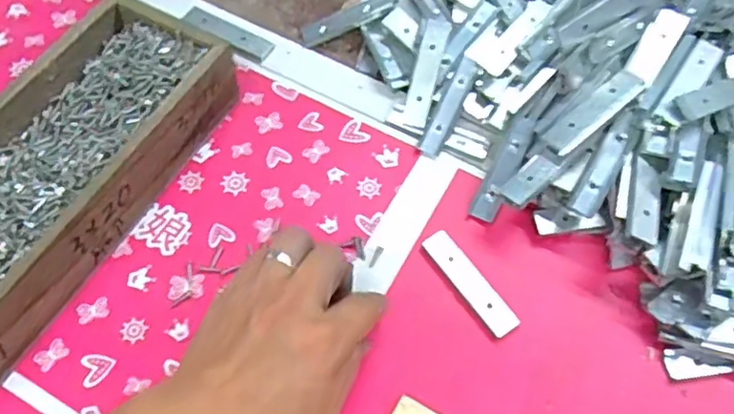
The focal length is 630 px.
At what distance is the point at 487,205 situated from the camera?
0.439 m

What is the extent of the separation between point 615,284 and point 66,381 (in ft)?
1.160

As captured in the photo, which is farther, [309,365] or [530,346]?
[530,346]

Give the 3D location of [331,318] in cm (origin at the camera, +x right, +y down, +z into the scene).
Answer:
(-1.8, 5.5, 31.3)

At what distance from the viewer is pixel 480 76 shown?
1.523 ft

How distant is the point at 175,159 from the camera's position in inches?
17.23

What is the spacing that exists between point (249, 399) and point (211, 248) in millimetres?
154

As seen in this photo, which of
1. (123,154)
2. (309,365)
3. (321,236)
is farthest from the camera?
(321,236)

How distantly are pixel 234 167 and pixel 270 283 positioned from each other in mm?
155

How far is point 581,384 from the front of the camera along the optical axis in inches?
15.27

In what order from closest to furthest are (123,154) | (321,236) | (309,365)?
(309,365) < (123,154) < (321,236)

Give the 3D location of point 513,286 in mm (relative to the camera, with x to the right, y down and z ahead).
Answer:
(96, 52, 415)

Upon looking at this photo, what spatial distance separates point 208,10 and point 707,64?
38.5 centimetres

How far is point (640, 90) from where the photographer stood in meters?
0.422

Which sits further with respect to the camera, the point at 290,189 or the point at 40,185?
the point at 290,189

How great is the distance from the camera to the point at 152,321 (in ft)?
1.312

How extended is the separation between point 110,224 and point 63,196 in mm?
34

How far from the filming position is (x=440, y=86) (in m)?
0.470

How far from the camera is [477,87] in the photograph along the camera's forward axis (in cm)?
46.6

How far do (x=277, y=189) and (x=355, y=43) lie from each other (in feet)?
0.485

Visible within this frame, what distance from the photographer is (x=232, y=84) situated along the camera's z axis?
0.455 meters

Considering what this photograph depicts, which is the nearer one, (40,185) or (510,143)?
(40,185)

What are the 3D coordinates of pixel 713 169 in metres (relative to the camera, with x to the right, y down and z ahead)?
(0.225, -0.024, 0.409)
